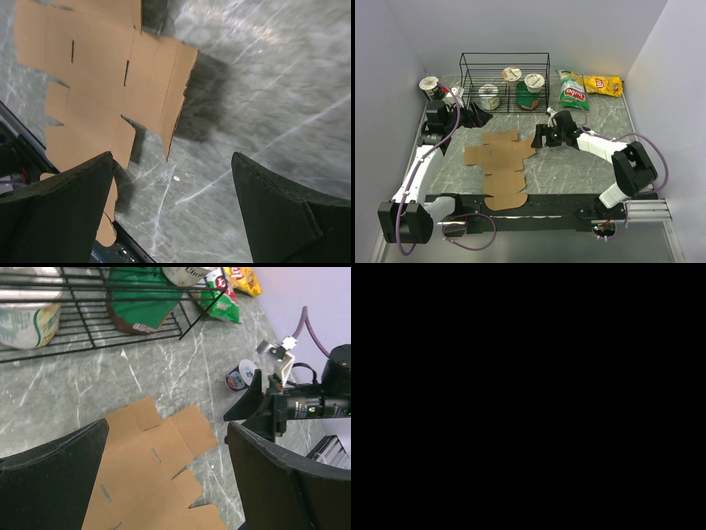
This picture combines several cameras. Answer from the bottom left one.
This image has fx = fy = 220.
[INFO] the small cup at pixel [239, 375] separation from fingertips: 39 cm.
